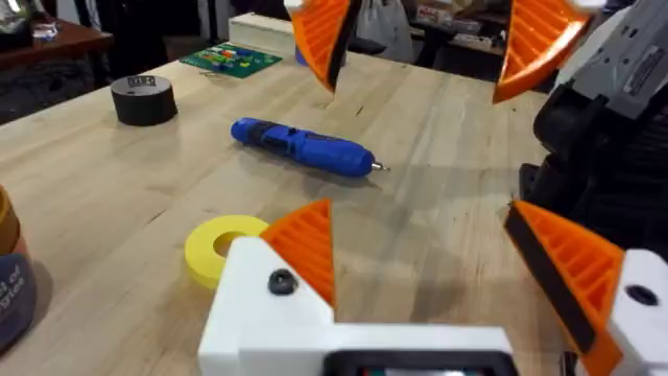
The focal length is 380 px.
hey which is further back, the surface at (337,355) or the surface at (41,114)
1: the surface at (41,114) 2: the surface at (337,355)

1: the surface at (41,114)

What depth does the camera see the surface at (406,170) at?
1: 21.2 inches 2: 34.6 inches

1: 21.2 inches

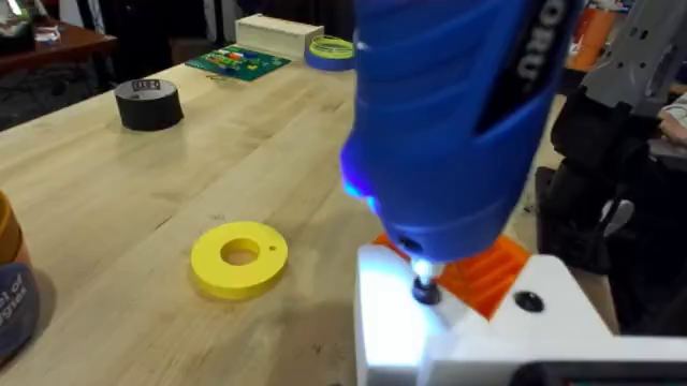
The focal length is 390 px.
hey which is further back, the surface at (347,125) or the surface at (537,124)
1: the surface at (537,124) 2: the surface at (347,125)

2: the surface at (347,125)

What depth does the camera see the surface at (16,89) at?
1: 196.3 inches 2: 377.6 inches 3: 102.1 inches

3: 102.1 inches

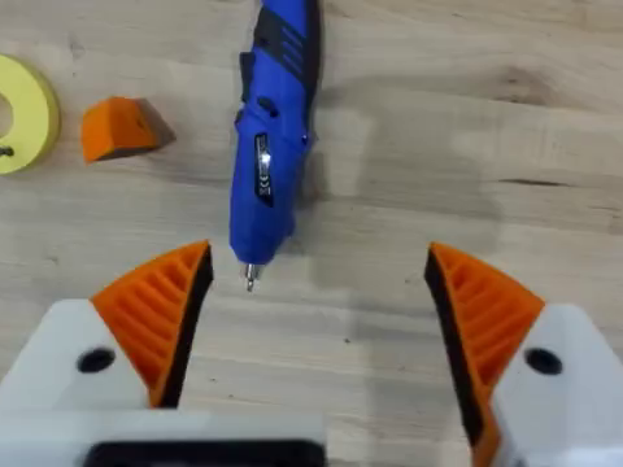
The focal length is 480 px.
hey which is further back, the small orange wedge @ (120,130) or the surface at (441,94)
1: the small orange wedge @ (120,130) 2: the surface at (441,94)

2: the surface at (441,94)

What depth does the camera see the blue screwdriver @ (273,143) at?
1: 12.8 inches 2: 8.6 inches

1: 12.8 inches

